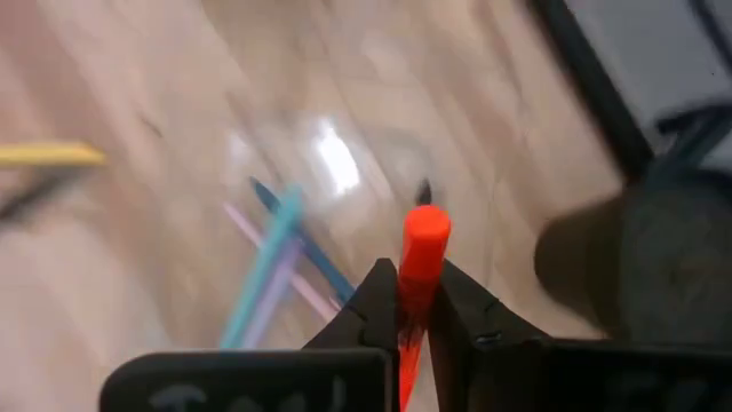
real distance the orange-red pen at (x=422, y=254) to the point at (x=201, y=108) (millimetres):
240
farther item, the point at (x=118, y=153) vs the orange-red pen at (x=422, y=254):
point at (x=118, y=153)
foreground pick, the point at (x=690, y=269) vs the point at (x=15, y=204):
point at (x=690, y=269)
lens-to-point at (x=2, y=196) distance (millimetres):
237
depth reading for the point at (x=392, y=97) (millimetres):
286
